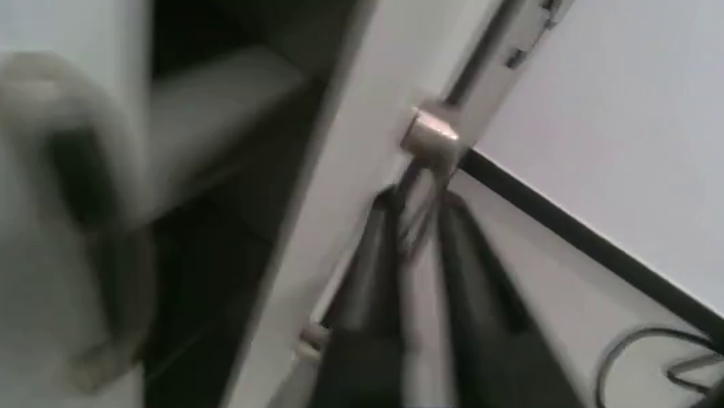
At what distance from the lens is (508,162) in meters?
1.157

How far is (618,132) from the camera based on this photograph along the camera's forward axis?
0.993m

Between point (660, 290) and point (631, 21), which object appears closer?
point (631, 21)

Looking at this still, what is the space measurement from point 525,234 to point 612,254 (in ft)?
0.734

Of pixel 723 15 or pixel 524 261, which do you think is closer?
pixel 723 15

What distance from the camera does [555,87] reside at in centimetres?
101.7

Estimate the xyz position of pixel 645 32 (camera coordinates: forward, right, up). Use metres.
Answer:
(0.883, 0.573, 0.349)

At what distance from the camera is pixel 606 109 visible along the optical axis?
98.4 centimetres

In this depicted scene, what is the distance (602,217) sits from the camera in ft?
3.604

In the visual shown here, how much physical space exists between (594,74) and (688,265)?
528 mm

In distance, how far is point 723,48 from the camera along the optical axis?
83.2 cm

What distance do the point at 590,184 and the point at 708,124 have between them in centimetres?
26.9

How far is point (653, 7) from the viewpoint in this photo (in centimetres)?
85.8

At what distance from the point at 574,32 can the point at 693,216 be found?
0.505 m

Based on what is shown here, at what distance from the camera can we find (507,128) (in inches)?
44.06

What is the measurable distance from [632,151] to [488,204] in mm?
362

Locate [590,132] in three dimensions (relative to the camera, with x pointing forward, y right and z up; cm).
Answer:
(102.3, 53.1, 16.7)

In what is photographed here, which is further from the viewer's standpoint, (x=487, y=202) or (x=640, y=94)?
(x=487, y=202)

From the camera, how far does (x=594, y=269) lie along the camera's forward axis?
3.785 feet

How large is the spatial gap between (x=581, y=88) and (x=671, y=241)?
43.3 centimetres

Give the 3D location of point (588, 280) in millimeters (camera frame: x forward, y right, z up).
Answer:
(1126, 586, -199)
